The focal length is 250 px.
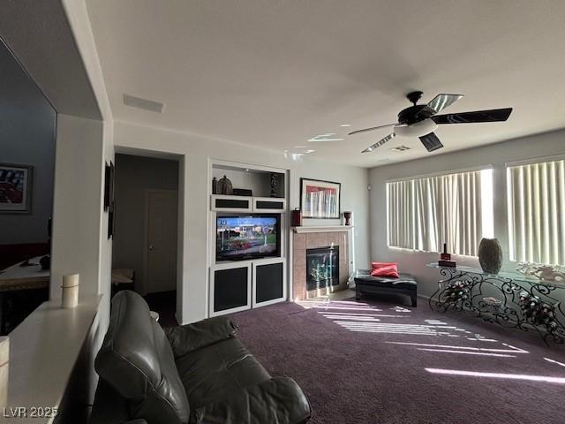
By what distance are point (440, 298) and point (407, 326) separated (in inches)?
54.0

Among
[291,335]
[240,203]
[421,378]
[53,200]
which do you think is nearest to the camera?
[53,200]

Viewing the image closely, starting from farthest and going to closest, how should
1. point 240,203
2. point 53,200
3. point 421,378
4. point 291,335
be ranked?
point 240,203
point 291,335
point 421,378
point 53,200

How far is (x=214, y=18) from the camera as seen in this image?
1418 mm

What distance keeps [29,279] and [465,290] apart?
5.22 metres

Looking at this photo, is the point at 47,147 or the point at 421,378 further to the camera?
the point at 47,147

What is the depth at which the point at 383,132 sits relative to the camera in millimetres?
3268

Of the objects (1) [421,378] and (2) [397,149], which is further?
(2) [397,149]

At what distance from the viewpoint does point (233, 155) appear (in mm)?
3744

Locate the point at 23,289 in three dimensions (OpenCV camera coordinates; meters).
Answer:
(-2.22, 0.66, 2.15)

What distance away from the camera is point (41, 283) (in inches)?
86.2

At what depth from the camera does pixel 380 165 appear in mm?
5371

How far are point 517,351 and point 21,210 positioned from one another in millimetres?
6243

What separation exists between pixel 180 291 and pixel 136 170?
2.46 metres

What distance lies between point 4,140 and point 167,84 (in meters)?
3.04

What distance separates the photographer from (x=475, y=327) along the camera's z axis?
3.30 metres

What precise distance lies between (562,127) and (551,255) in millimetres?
1585

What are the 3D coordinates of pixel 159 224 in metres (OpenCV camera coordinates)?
(-2.30, 0.24, 4.67)

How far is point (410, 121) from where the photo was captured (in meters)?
2.15

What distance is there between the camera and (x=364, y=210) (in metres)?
5.59

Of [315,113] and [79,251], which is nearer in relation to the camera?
[79,251]

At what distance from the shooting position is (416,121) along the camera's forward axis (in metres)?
2.13

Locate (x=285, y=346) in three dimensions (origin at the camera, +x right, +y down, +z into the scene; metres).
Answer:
(0.03, 1.49, 2.78)
